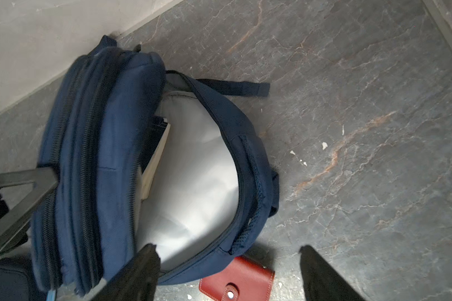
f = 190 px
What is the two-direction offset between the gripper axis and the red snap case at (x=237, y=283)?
Right: 0.6 cm and down: 19.8 cm.
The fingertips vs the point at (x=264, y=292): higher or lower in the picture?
Higher.
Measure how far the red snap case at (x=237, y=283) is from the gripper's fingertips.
22.1 cm.
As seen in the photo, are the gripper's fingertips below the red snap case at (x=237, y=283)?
No.
